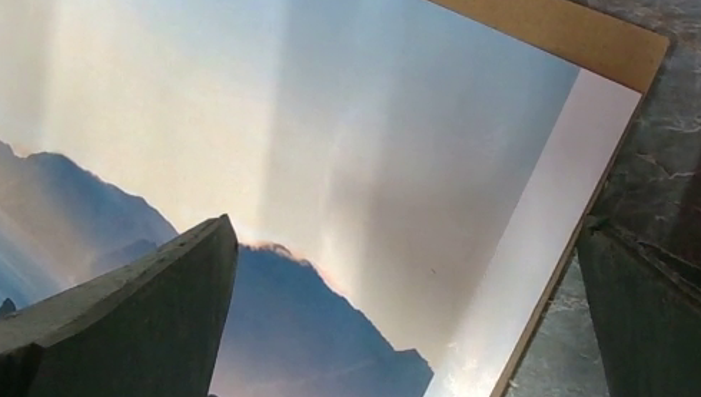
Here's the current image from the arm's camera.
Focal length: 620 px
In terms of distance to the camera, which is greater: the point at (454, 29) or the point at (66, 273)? the point at (66, 273)
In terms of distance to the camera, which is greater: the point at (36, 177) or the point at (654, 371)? the point at (36, 177)
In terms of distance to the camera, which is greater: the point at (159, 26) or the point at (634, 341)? the point at (159, 26)
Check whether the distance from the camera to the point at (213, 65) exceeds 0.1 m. yes
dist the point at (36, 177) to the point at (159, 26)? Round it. 0.09 m
